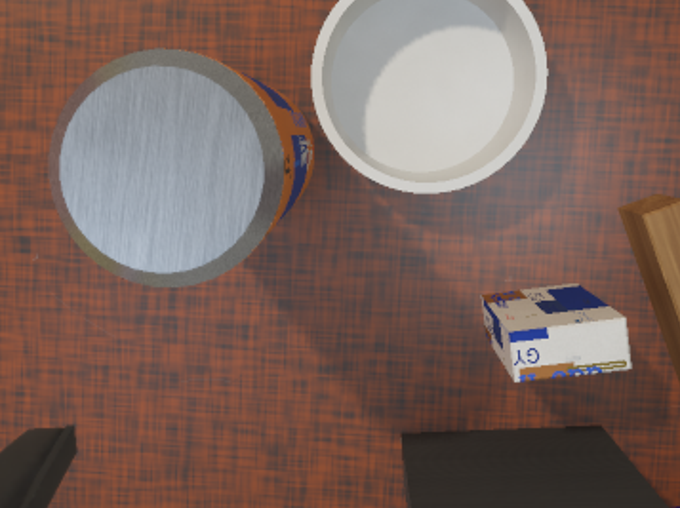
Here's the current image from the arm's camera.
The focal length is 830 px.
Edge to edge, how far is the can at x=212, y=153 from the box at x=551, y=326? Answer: 77 mm
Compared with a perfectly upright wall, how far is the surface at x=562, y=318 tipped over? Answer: 2 deg
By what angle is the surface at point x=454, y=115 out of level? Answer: 0 deg
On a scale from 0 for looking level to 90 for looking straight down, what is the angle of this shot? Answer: 81 deg
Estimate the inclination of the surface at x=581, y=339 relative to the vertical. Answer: 90 deg
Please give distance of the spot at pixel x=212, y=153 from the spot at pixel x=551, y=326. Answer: 130 mm
